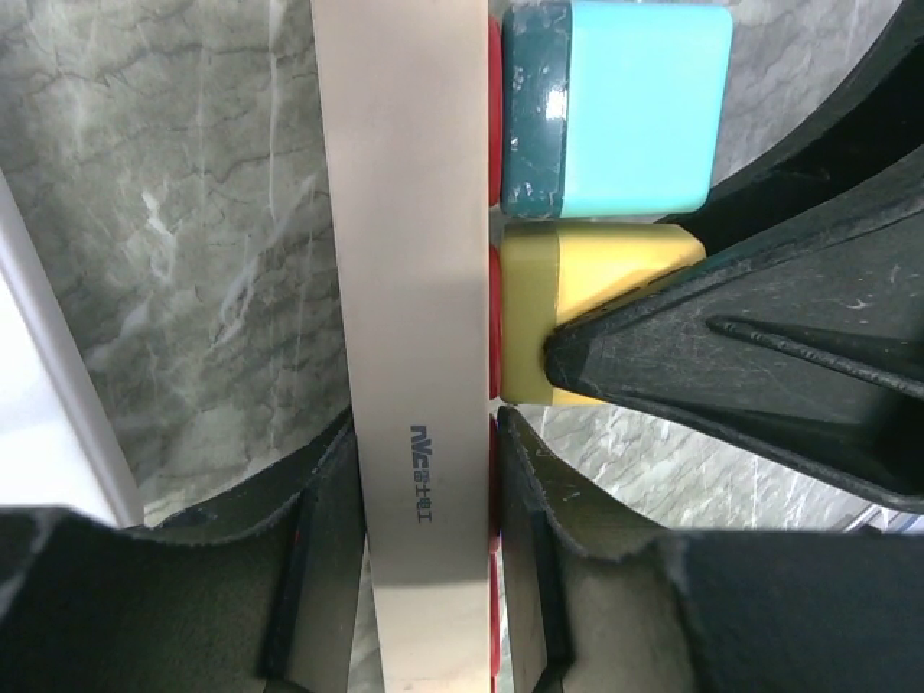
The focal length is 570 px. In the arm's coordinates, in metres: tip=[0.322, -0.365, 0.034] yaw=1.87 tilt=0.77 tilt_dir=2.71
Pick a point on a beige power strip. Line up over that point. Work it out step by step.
Beige power strip: pixel (402, 64)
Where the gripper would land: (398, 387)
Error right in the image ~ -0.020 m
Error up in the image ~ 0.080 m
Image right, in the arm's axes = (cos(yaw), sin(yaw)) = (cos(1.87), sin(1.87)) = (-0.295, 0.956)
Image up, in the arm's axes = (-sin(yaw), cos(yaw)) = (-0.956, -0.295)
Move = error right * image right + error up * image up = -0.020 * (-0.295, 0.956) + 0.080 * (-0.956, -0.295) = (-0.071, -0.043) m
Goal = tip + move = (0.322, -0.365) + (-0.071, -0.043) = (0.251, -0.408) m
Length of the move = sqrt((-0.071)**2 + (-0.043)**2) = 0.083 m
Lined up to begin with (within 0.02 m)? 0.083 >= 0.02, so no
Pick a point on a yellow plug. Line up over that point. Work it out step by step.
Yellow plug: pixel (563, 267)
Where the gripper would land: (398, 387)
Error right in the image ~ 0.015 m
Error up in the image ~ 0.042 m
Image right, in the arm's axes = (cos(yaw), sin(yaw)) = (cos(1.87), sin(1.87)) = (-0.295, 0.956)
Image up, in the arm's axes = (-sin(yaw), cos(yaw)) = (-0.956, -0.295)
Move = error right * image right + error up * image up = 0.015 * (-0.295, 0.956) + 0.042 * (-0.956, -0.295) = (-0.045, 0.002) m
Goal = tip + move = (0.322, -0.365) + (-0.045, 0.002) = (0.277, -0.363) m
Length of the move = sqrt((-0.045)**2 + 0.002**2) = 0.045 m
Lined up to begin with (within 0.02 m)? 0.045 >= 0.02, so no
